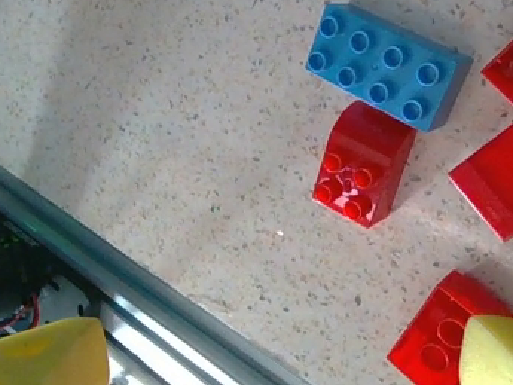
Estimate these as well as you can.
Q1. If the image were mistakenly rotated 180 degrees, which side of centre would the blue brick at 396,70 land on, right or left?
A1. left

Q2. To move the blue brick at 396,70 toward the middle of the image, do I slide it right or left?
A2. left

